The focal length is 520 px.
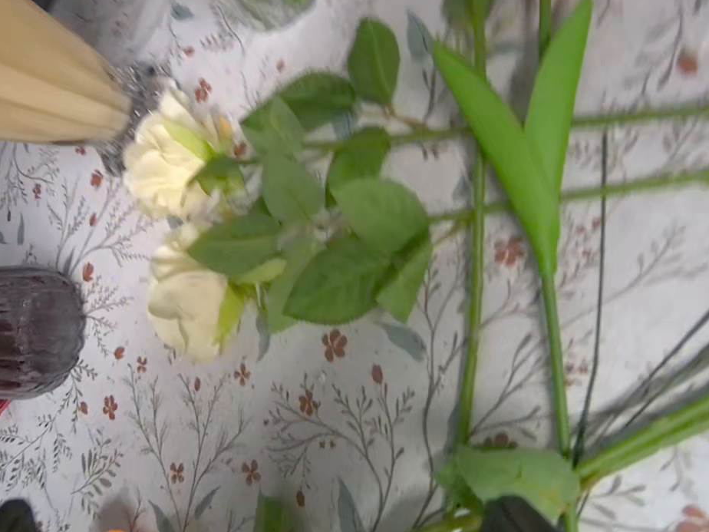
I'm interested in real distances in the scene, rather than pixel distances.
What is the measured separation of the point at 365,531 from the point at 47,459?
0.284 metres

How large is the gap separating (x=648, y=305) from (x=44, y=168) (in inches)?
18.20

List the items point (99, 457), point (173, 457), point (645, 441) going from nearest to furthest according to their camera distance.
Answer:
point (645, 441), point (173, 457), point (99, 457)

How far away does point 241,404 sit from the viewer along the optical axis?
325mm

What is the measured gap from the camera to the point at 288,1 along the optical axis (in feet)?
1.030

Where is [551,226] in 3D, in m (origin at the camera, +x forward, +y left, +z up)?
(0.243, -0.081, 0.017)

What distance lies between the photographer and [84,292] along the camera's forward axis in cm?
39.7

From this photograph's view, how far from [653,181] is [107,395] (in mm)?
362

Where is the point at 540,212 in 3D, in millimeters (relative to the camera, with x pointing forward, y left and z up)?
(243, -77, 23)

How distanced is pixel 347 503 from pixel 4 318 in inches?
10.19

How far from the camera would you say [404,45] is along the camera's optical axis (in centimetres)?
29.8

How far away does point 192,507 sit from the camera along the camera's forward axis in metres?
0.335

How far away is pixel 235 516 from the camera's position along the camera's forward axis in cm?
32.1

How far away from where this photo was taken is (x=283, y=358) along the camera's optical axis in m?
0.315

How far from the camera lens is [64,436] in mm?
393

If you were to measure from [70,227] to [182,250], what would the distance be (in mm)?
176

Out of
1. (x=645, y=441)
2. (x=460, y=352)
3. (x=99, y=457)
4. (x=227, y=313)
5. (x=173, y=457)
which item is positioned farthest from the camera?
(x=99, y=457)

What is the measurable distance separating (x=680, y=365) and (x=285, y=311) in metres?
0.171

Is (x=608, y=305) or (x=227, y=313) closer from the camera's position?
(x=608, y=305)

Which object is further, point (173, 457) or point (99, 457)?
point (99, 457)

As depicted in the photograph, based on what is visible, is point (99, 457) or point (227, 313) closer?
point (227, 313)

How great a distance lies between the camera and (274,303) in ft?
0.921

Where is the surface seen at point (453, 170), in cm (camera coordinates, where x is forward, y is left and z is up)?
(28.1, -4.9, 4.7)
